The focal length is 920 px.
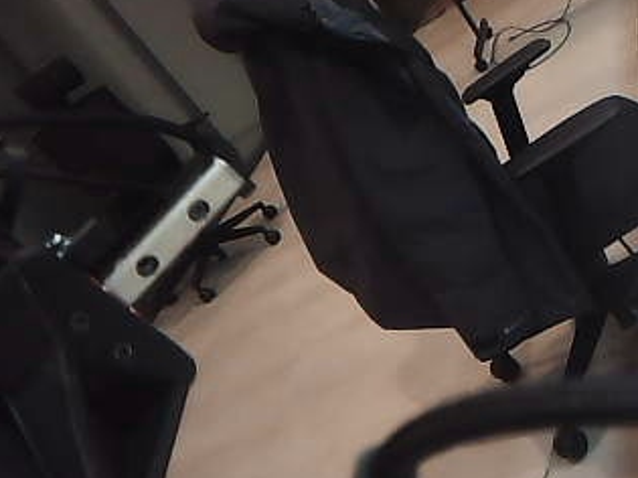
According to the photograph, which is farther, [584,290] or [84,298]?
[584,290]

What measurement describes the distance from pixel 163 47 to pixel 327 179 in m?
4.007

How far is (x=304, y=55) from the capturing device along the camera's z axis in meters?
1.588

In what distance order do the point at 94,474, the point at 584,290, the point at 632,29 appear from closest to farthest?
the point at 94,474 → the point at 584,290 → the point at 632,29

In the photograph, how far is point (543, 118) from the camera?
3.400 meters

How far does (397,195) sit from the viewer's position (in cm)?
162.0

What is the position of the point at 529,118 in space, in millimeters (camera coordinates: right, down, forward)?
(812, -468, 3490)

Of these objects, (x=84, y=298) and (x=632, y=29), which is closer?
(x=84, y=298)

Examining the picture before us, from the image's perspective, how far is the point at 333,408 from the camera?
2.721 meters

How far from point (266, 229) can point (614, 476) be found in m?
2.803

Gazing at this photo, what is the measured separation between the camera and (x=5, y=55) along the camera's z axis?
15.018ft

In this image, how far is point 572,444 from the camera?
1.888 metres

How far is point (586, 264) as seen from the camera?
173.7 cm

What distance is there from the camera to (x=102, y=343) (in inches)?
9.96

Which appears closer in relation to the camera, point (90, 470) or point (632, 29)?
point (90, 470)

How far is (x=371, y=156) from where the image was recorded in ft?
5.274

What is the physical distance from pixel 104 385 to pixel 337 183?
1440 mm

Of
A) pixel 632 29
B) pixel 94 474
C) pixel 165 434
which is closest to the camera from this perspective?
pixel 94 474

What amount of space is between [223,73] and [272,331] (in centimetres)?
273.3

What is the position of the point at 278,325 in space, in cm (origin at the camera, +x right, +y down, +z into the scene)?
(-14.8, 32.1, 351.8)

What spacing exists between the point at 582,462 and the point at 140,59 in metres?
4.031

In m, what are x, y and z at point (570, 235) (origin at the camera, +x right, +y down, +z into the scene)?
(0.475, -0.005, 1.706)

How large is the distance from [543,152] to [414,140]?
0.265 m
